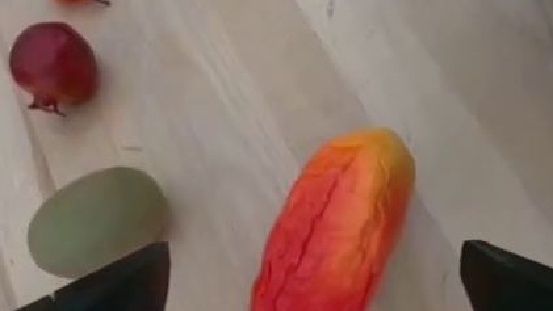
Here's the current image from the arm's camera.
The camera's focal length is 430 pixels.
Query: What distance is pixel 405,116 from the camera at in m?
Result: The depth at pixel 405,116 is 0.235 metres.
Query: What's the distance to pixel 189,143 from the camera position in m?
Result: The depth at pixel 189,143 is 0.253 metres.
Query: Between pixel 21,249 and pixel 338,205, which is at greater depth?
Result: Measured from the camera, the farther of pixel 21,249 and pixel 338,205 is pixel 21,249.
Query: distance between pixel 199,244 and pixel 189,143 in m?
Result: The segment joining pixel 199,244 and pixel 189,143 has a length of 0.061 metres.
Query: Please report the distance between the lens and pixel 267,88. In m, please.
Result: From the lens, pixel 267,88 is about 0.255 metres away.
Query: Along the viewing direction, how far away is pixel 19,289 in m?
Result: The depth of pixel 19,289 is 0.246 metres.
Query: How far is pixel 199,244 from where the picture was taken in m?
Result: The camera sees pixel 199,244 at a depth of 0.234 metres.
